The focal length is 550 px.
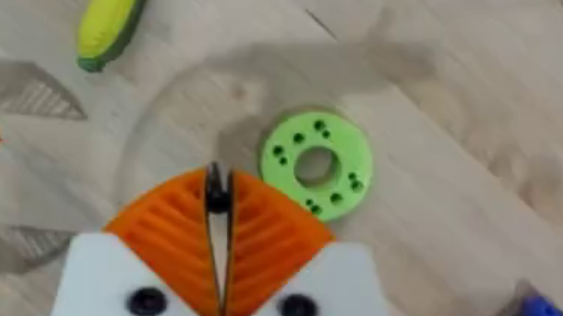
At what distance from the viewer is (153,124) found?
453 mm

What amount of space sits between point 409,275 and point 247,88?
21.4 cm

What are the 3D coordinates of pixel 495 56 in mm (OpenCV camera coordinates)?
(171, -82, 475)

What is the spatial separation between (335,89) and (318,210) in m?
0.101

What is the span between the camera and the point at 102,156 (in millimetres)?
453

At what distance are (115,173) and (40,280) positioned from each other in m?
0.120

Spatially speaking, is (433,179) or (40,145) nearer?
(40,145)

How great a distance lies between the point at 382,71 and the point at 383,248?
0.494 ft

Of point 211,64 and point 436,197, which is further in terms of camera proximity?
point 436,197

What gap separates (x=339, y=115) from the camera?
0.468 metres

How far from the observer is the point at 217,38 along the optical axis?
44.9 cm

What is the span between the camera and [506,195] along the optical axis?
494mm

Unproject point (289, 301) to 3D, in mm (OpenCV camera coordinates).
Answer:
(2, 33, 127)

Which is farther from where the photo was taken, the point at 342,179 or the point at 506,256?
the point at 506,256

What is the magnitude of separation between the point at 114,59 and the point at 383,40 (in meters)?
0.220

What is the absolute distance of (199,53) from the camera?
0.449 m

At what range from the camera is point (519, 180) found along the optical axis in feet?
1.617

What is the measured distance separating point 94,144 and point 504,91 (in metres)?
0.341

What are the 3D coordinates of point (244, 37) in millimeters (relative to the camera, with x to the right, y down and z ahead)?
(-31, -99, 451)

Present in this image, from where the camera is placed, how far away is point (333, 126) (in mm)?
450

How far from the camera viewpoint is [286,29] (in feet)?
1.488
